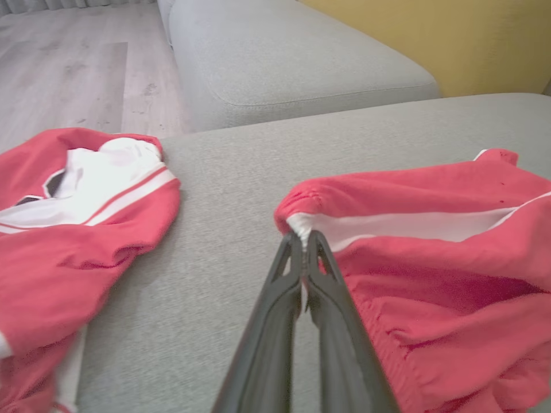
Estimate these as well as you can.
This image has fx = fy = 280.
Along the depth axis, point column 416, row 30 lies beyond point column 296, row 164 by 42.5cm.
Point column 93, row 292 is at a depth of 18.0cm.
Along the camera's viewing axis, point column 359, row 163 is 31.2cm out.
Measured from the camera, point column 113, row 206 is 24.4cm away.
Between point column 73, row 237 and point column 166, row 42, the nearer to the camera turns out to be point column 73, row 237.
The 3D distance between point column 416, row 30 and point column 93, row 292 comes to 92.4cm.
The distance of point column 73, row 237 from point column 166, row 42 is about 210.6cm.
